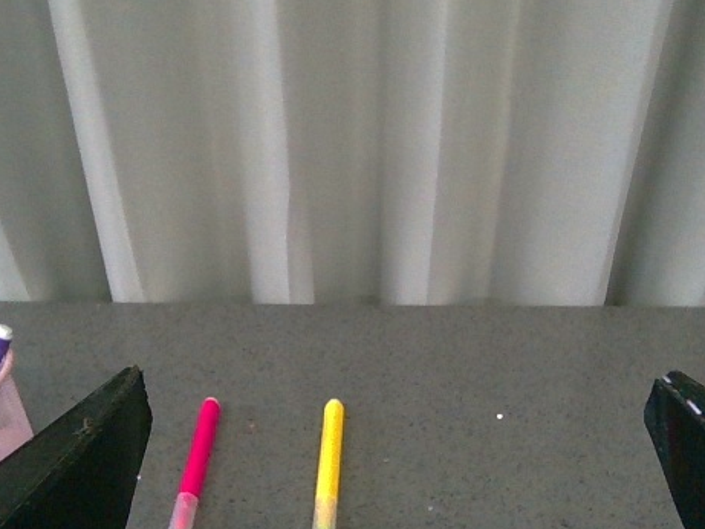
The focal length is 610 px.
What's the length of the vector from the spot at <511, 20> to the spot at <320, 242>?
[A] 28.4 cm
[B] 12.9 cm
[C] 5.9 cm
[A] 28.4 cm
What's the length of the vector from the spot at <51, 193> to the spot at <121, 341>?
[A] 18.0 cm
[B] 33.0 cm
[A] 18.0 cm
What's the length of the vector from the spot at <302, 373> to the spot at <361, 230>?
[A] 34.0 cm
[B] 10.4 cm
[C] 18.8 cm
[C] 18.8 cm
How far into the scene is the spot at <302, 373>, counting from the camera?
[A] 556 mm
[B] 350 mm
[A] 556 mm
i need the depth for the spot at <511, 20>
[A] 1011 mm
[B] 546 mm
[B] 546 mm
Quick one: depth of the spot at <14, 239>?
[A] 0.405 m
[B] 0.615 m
[B] 0.615 m
